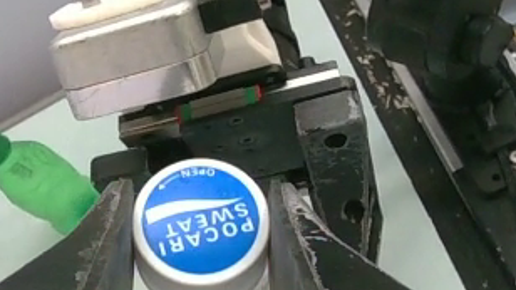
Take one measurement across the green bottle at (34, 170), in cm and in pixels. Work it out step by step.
Physical size ~ 5.7 cm
Endpoints: (12, 200), (50, 149)
Size in the image = sqrt((50 - 12)**2 + (200 - 149)**2) = 64 px
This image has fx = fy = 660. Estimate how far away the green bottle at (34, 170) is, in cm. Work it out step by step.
Depth = focal length * physical size / size in the image = 660 * 5.7 / 64 = 58.8 cm
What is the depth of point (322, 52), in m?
0.643
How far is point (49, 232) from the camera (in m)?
0.686
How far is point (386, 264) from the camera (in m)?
0.507
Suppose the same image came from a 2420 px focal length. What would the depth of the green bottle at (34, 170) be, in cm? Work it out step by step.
Depth = focal length * physical size / size in the image = 2420 * 5.7 / 64 = 215.5 cm
